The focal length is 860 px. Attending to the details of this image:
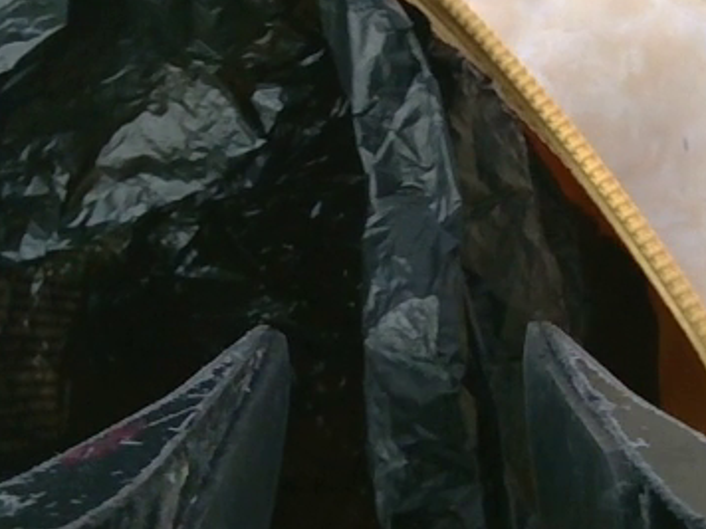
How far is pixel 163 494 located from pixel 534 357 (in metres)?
0.06

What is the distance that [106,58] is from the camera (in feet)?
0.70

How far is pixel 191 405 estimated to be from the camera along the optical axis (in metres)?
0.11

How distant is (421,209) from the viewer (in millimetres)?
162

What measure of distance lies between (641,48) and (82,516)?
1.465ft

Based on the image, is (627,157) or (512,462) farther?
(627,157)

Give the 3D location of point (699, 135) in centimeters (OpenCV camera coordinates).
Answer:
(18.4, -6.8, 43.9)

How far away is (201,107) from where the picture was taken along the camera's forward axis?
22.7 cm

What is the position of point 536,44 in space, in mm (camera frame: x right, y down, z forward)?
(107, -128, 484)

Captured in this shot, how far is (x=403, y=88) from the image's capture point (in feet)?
0.53

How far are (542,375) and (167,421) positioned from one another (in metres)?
0.05

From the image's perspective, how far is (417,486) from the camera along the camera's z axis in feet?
0.50

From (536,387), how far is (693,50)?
37.9 centimetres

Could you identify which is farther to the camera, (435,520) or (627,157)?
(627,157)

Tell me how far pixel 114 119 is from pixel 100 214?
35 mm

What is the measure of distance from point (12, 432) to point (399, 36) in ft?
0.68

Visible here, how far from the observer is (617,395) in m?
0.11

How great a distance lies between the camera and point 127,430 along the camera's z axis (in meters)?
0.10

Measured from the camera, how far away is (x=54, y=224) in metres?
0.26

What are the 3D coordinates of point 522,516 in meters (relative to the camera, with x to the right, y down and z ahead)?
(0.032, 0.046, 0.158)
